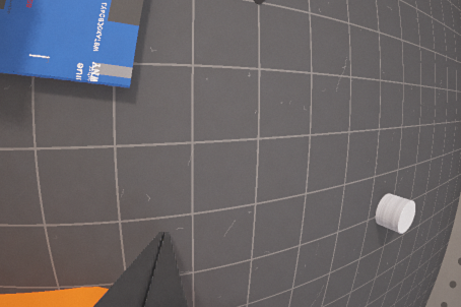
The straight-line distance between the gripper tips and pixel column 399, row 278 is 34.6 cm.
In the left-right direction, the cylinder is displaced from the claw by 19.9 cm right.
For the fingertips to be even with the cylinder, the arm must advance 5.7 cm.
Relative to the jaws, the side-to-side position of pixel column 437, row 169 is 32.8 cm right.
